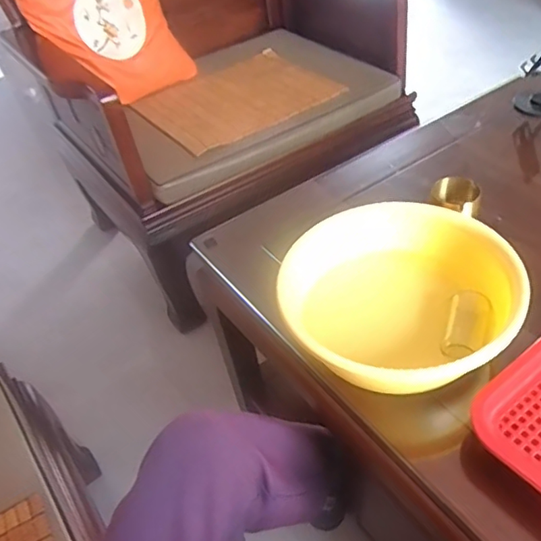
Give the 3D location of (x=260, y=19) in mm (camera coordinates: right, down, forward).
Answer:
(-25, -753, 1751)

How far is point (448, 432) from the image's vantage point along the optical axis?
2.136 feet

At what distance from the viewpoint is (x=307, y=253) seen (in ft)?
2.381

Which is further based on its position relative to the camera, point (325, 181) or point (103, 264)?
point (103, 264)

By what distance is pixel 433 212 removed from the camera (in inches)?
29.72

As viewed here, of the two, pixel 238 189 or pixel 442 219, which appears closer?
pixel 442 219

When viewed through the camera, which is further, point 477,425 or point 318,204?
point 318,204

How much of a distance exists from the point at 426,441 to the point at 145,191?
0.839 m

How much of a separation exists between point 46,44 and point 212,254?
0.837 m

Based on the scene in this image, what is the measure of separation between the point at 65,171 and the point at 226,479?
156.1cm

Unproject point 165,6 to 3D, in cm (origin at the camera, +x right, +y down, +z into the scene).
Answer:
(-28.9, -73.5, 164.8)

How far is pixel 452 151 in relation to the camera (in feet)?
3.215

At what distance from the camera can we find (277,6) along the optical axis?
1.737 meters

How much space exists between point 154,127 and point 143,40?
24.3 centimetres

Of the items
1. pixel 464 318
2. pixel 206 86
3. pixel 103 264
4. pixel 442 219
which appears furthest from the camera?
pixel 103 264

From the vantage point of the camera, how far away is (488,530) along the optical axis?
58.9 centimetres

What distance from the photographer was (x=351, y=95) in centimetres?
140.4

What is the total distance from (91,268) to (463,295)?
1.295 metres

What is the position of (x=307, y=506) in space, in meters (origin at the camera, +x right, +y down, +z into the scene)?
(0.054, 0.344, 0.755)

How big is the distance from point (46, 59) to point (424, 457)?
1.332m

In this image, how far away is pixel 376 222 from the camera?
2.477 feet

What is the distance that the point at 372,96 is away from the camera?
55.57 inches

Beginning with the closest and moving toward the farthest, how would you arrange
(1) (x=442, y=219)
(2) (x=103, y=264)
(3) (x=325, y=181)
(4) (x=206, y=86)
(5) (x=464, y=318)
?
1. (5) (x=464, y=318)
2. (1) (x=442, y=219)
3. (3) (x=325, y=181)
4. (4) (x=206, y=86)
5. (2) (x=103, y=264)
